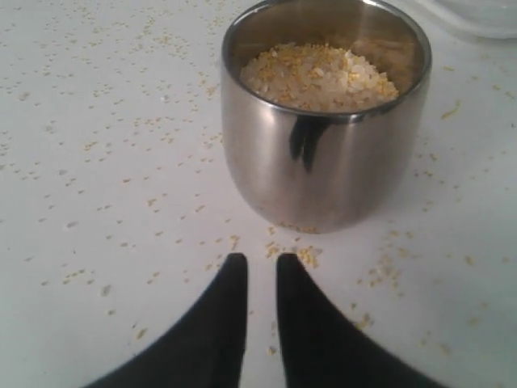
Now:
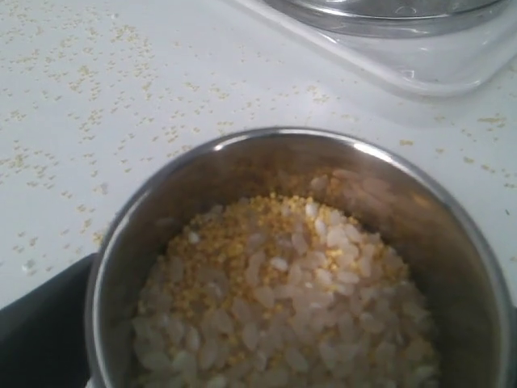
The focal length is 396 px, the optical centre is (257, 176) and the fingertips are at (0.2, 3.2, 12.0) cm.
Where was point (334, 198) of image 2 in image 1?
[366, 54]
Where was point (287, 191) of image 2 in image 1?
[336, 45]
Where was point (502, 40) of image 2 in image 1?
out of view
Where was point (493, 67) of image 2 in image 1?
out of view
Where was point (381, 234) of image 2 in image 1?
[387, 75]
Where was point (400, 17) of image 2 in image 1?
out of view
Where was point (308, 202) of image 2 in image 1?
[347, 51]
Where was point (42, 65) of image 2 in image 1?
out of view
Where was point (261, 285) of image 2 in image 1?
[306, 77]
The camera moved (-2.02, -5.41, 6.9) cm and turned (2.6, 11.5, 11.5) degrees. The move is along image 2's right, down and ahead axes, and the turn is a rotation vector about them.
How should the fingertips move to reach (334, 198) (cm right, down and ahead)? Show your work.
Same point in image 1: (366, 54)
Lens distortion: small
With the camera's turn undone = (366, 54) rotated by (-2.6, -11.5, -11.5) degrees = (260, 66)
Shift in y = 66 - 198 = -132 px
Pixels from centre = 66 - 176 = -110 px
Depth = (focal length · move down - pixels from centre · move ahead) / shift = (396 · (-5.41) - (-110) · 6.9) / (-132) = (-2142.36 - (-759)) / (-132) = -1383.36 / (-132) = 10.5 cm
Right of the camera = (x - centre x) · depth / focal length = (334 - 257) · 10.5 / 396 = 2.0 cm
Down from the camera = (y - centre y) · depth / focal length = (198 - 176) · 10.5 / 396 = 0.6 cm
Offset = (right, down, depth) - fingertips = (2.0, 0.6, 10.5) - (0.2, 3.2, 12.0) = (1.8, -2.6, -1.5) cm
Between the fingers? no
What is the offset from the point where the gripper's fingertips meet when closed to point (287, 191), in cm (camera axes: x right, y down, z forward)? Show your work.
Same point in image 1: (336, 45)
Lens distortion: small
With the camera's turn undone = (336, 45) rotated by (-2.6, -11.5, -11.5) degrees = (230, 61)
Shift in y = 61 - 191 = -130 px
Pixels from centre = 61 - 176 = -115 px
Depth = (focal length · move down - pixels from centre · move ahead) / shift = (396 · (-5.41) - (-115) · 6.9) / (-130) = (-2142.36 - (-793.5)) / (-130) = -1348.86 / (-130) = 10.4 cm
Right of the camera = (x - centre x) · depth / focal length = (287 - 257) · 10.4 / 396 = 0.8 cm
Down from the camera = (y - centre y) · depth / focal length = (191 - 176) · 10.4 / 396 = 0.4 cm
Offset = (right, down, depth) - fingertips = (0.8, 0.4, 10.4) - (0.2, 3.2, 12.0) = (0.6, -2.8, -1.6) cm
Between the fingers? no
